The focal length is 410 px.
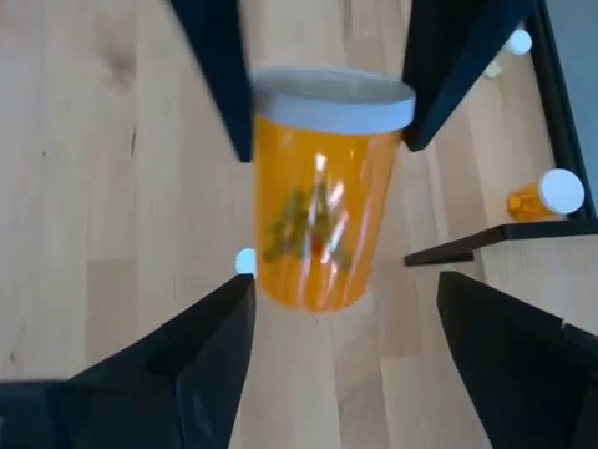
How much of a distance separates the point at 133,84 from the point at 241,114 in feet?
1.316

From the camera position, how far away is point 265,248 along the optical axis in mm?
128

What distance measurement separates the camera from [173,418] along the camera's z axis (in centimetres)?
5.6

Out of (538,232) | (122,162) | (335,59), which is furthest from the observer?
(335,59)

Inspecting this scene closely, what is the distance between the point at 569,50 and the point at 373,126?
658 mm

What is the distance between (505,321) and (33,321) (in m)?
0.431

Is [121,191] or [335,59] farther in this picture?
[335,59]

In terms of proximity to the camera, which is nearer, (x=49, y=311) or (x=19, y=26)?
(x=49, y=311)

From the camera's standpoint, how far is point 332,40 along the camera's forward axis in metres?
0.475

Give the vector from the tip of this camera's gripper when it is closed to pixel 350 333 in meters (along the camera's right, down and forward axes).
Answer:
(0.039, 0.092, 0.299)

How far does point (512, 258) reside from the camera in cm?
28.3

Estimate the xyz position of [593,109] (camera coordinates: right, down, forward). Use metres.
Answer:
(0.424, -0.166, 0.564)

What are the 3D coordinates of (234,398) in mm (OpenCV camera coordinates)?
(-13, 36, 84)

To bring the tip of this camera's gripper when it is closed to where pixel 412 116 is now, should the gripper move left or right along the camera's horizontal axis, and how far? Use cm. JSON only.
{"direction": "right", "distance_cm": 1.9}

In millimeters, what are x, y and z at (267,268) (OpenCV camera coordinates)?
(-10, 14, 131)

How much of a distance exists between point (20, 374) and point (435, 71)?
1.433 feet

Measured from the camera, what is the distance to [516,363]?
0.072 meters

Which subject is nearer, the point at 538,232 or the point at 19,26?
the point at 538,232

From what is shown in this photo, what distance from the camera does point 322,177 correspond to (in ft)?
0.354

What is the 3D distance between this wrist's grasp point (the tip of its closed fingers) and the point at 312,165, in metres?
0.036

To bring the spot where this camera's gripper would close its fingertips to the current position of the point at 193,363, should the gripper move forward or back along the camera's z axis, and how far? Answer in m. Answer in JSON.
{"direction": "back", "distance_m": 0.046}

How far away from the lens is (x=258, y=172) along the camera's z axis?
0.118 meters

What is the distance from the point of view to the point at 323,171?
107 millimetres

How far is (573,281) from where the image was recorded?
28.5cm

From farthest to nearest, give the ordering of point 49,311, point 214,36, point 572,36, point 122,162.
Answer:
point 572,36 > point 122,162 > point 49,311 > point 214,36

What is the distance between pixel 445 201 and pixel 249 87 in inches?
15.49
